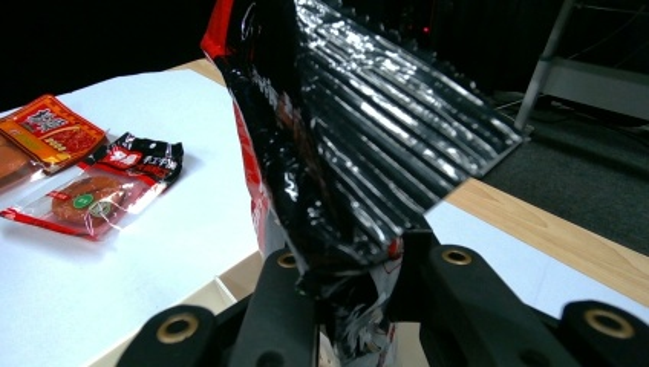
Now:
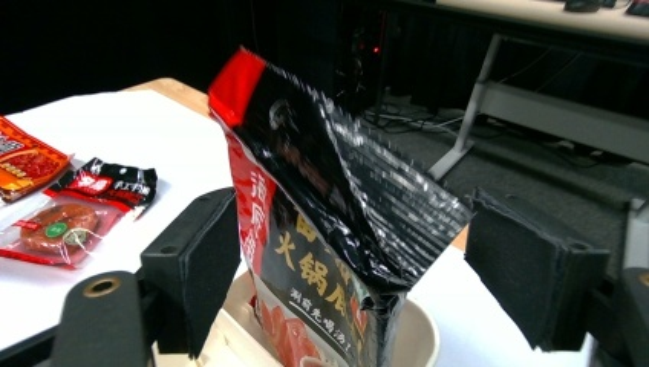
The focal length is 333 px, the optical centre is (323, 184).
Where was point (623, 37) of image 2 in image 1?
out of view
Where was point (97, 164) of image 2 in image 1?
[129, 139]
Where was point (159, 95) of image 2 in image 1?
[197, 74]
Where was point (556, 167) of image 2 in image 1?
[636, 155]
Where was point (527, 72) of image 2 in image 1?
[604, 46]
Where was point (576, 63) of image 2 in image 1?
out of view
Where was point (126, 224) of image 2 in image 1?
[151, 198]
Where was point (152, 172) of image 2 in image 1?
[179, 146]
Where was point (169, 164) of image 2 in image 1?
[199, 140]
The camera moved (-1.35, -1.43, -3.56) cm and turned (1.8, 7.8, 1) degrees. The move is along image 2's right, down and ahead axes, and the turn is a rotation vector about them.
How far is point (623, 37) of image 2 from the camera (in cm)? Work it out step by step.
Match in image 1: out of view, so can't triangulate
Depth by eye ~ 71.3 cm
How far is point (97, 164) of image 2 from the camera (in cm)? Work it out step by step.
Match in image 1: (129, 139)
Lens distortion: small
With the camera's turn undone = (129, 139) rotated by (-1.8, -7.8, -1) degrees = (63, 150)
Parallax in x = 63 - 97 = -34 px
Pixels from centre = 63 - 323 = -260 px
Depth = (focal length * move right - pixels from centre * move ahead) / parallax = (333 * (-1.35) - (-260) * (-3.56)) / (-34) = (-449.55 - 925.6) / (-34) = -1375.15 / (-34) = 40.4 cm
